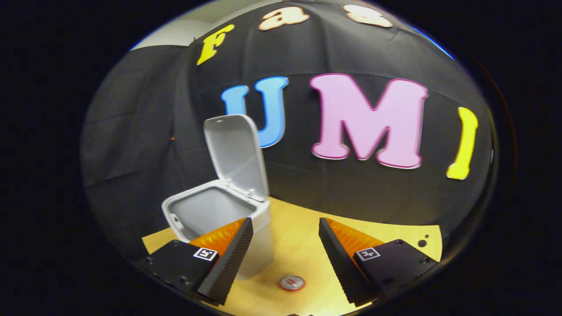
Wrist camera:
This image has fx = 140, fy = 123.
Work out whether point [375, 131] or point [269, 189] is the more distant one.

Point [269, 189].

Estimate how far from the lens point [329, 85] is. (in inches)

13.4in.

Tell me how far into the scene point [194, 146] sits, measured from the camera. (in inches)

25.6in.

